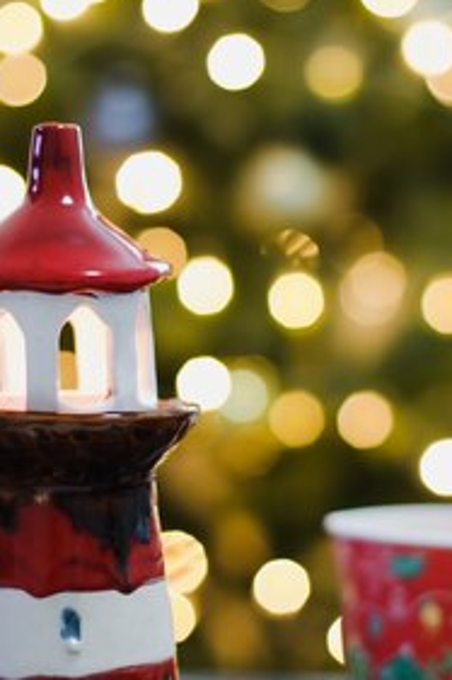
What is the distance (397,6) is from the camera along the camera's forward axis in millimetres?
2156

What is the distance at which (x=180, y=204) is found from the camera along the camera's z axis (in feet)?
7.04

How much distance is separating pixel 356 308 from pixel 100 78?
1.44 feet

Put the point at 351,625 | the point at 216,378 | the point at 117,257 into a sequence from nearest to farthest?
the point at 117,257, the point at 351,625, the point at 216,378

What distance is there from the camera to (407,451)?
209 cm

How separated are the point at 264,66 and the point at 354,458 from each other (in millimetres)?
457

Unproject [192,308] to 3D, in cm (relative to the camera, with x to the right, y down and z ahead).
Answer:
(-4, -4, 209)

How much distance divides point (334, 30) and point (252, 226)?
255mm

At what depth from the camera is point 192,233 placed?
215cm

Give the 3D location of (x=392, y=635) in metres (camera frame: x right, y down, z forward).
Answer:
(0.08, 0.14, 0.88)

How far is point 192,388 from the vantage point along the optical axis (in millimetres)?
2059

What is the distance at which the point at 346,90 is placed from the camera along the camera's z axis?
214cm

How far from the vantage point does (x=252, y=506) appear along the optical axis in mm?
2132

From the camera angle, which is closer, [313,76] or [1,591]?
[1,591]

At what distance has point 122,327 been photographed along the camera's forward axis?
706 millimetres

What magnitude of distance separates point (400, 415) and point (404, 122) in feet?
1.13

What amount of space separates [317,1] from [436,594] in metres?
1.41

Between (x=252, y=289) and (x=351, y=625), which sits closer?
(x=351, y=625)

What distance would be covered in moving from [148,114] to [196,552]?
520 mm

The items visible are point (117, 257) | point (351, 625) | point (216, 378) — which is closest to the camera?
point (117, 257)

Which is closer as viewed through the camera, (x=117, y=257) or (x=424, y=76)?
(x=117, y=257)

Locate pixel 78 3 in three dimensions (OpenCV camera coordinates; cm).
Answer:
(-17, -39, 216)

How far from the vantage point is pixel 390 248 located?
2199mm
